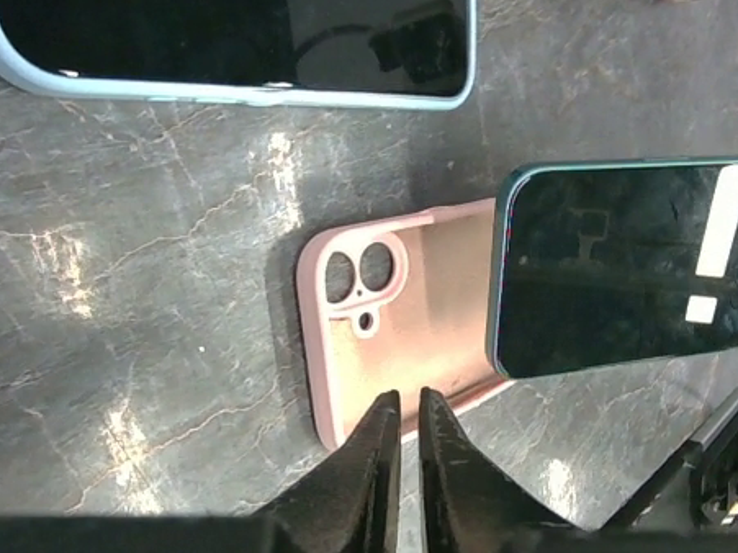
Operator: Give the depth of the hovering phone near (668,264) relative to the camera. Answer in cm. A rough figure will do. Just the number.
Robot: 20
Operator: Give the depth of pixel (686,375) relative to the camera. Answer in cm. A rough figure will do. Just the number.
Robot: 43
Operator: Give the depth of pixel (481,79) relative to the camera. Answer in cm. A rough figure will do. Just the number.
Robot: 25
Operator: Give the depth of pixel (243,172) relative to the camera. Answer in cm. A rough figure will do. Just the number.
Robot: 18
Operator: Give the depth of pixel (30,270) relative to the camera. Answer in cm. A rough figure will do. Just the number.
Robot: 15
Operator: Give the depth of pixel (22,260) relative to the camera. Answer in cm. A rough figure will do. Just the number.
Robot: 15
